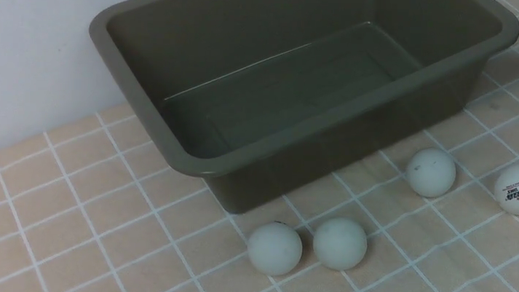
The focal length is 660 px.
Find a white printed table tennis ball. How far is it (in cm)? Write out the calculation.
Location: (339, 242)
Edges: (325, 221), (355, 265)
Span in pixels = √((355 − 325)² + (265 − 221)²) = 53 px
Actual span ≈ 3.9 cm
Depth = focal length × actual span / span in pixels = 660 × 3.9 / 53 = 48.6 cm
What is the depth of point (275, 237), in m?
0.469
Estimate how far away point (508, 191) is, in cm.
50.2
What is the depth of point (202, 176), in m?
0.441
